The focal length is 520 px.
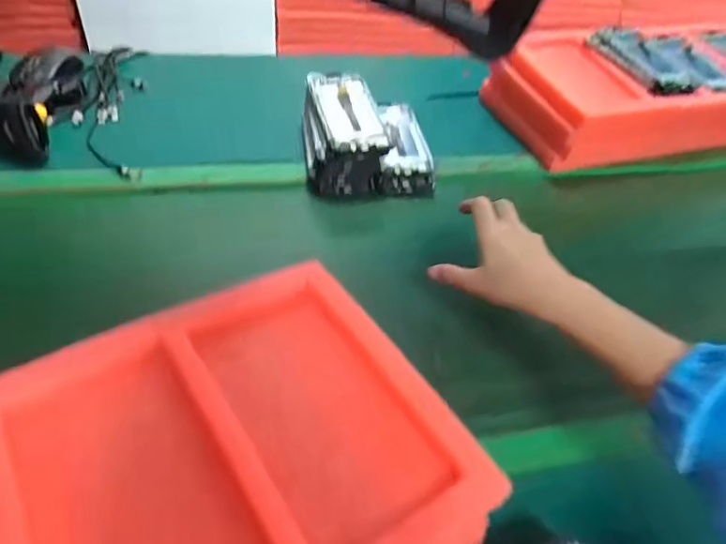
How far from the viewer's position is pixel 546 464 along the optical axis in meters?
0.45

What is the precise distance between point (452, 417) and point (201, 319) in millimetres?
173

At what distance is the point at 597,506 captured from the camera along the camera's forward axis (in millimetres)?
416

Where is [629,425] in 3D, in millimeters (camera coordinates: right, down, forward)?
(210, 121, 410)

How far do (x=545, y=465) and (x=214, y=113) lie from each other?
3.348 ft

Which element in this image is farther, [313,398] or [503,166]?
[503,166]

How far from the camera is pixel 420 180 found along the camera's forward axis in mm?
644

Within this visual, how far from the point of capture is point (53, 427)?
28.4cm

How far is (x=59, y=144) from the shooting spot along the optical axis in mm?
685

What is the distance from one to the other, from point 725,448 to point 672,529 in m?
0.12

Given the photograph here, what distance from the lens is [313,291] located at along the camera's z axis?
373mm

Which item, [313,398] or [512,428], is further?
[512,428]

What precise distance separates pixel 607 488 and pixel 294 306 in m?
0.29

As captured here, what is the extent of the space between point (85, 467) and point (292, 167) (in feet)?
1.48

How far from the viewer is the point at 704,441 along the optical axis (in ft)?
1.01

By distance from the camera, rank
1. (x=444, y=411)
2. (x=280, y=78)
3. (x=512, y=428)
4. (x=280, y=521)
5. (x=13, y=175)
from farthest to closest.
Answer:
(x=280, y=78)
(x=13, y=175)
(x=512, y=428)
(x=444, y=411)
(x=280, y=521)

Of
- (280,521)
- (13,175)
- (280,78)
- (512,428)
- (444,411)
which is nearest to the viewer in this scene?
(280,521)

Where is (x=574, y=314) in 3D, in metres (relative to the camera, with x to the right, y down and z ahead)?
(0.154, 0.031, 0.378)

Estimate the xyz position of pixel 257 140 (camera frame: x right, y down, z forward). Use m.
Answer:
(-0.249, -0.311, 1.229)

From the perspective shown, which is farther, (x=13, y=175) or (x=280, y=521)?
(x=13, y=175)

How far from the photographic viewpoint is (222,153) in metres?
1.22

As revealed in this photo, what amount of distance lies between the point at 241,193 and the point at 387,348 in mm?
351

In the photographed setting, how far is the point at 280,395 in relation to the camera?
0.32 metres
